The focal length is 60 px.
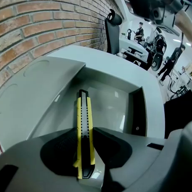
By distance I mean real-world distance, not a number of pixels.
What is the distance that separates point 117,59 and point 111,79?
207mm

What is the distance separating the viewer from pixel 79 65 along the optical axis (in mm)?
134

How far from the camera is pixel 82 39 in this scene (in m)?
0.445

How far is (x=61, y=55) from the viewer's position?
0.251m

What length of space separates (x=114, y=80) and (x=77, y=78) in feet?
0.334

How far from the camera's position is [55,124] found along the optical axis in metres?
0.099

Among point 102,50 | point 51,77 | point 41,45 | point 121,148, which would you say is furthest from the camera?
point 102,50

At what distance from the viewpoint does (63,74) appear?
11.0 cm

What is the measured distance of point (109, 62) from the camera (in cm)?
26.4

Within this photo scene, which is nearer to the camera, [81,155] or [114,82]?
[81,155]

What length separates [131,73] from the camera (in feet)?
0.797

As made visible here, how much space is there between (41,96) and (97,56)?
295 millimetres

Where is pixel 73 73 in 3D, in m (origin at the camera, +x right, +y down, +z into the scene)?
(-0.043, -0.046, 0.116)

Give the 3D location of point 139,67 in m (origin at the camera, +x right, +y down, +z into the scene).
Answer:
(0.240, -0.151, 0.307)

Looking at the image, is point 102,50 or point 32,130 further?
point 102,50

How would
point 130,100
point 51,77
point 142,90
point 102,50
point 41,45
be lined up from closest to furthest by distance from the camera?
point 51,77, point 142,90, point 130,100, point 41,45, point 102,50

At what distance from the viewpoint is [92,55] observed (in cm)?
28.1

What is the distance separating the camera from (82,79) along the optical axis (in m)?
0.178

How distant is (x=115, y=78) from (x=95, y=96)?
70 mm

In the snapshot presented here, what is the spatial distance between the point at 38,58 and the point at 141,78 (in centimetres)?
39.6

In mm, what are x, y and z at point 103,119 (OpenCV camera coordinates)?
(17, 48, 129)

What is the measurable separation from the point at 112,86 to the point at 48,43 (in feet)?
1.275

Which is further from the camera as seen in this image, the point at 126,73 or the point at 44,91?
the point at 126,73
